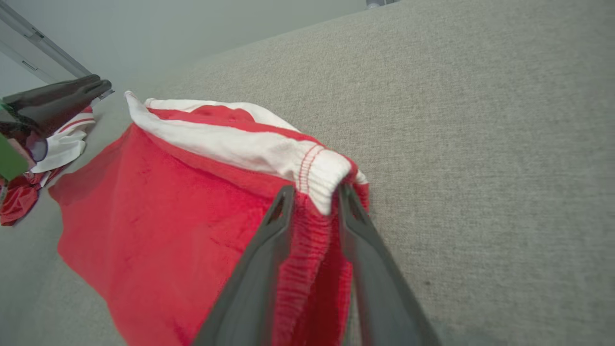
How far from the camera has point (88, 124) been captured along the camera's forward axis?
0.363m

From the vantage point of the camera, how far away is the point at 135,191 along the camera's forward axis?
0.196 m

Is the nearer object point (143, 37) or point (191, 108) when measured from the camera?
point (191, 108)

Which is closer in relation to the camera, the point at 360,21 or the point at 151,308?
the point at 151,308

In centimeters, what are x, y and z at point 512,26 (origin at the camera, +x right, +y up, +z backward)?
(15.2, 10.8, -16.5)

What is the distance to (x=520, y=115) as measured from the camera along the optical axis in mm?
128

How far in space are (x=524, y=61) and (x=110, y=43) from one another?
3.254 feet

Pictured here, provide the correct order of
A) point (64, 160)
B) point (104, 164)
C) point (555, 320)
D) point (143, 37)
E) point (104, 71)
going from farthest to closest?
point (104, 71), point (143, 37), point (64, 160), point (104, 164), point (555, 320)

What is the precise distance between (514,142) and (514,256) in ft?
0.199

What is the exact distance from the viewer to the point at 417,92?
161 millimetres

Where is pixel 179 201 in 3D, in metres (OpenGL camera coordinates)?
(-0.095, -0.021, -0.176)

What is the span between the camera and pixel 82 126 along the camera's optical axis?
357mm

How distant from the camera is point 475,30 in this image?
176 millimetres

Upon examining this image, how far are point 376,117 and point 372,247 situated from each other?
114mm

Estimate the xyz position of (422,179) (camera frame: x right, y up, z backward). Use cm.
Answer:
(6.4, -0.4, -13.0)

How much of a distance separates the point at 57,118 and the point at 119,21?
0.632 metres

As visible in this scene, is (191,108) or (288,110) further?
(191,108)

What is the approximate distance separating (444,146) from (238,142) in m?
0.118

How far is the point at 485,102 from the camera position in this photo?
0.140 m

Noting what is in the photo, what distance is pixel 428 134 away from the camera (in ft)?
0.465

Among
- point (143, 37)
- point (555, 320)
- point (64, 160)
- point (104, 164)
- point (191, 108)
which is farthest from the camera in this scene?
point (143, 37)

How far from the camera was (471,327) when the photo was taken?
94mm

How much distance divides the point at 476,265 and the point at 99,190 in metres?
0.319
